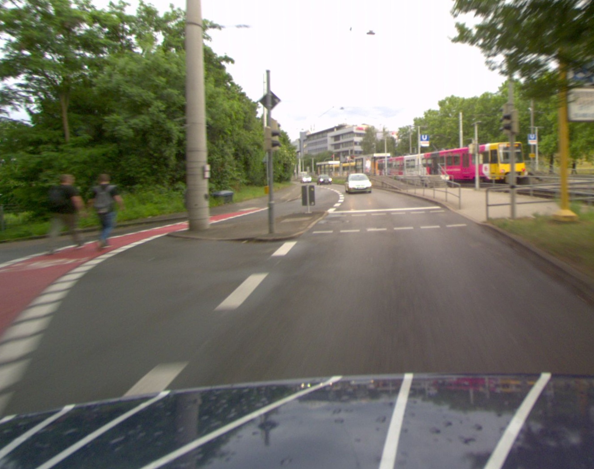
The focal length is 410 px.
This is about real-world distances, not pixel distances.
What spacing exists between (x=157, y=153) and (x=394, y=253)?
18.1m

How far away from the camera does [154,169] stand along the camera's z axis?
78.2 ft

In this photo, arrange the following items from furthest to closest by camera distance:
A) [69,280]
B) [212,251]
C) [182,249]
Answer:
[182,249] > [212,251] > [69,280]

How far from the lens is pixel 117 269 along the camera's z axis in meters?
9.31

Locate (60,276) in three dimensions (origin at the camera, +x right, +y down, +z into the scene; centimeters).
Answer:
(-409, 66, 915)

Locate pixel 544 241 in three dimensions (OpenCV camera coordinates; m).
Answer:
(4.61, 0.22, 6.83)

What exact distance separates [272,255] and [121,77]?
16.9 m

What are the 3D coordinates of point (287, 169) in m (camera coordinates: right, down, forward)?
(-0.78, -8.10, 52.36)

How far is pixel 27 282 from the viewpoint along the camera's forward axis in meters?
8.87

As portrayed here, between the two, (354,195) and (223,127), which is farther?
(354,195)

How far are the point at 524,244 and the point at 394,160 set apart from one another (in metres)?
52.6

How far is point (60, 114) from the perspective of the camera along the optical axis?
29.7 metres

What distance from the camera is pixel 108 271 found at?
9.04 m

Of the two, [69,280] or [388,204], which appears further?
[388,204]

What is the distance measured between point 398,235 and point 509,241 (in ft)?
10.4

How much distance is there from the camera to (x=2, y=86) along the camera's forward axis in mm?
25361

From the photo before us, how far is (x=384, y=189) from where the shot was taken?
32458mm

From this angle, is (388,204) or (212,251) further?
(388,204)

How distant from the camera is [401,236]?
991cm

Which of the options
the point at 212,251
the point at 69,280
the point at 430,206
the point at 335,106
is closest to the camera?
the point at 69,280

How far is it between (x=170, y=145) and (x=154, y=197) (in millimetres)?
2642

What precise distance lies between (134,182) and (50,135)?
5.77m

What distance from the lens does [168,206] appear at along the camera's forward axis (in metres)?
22.2
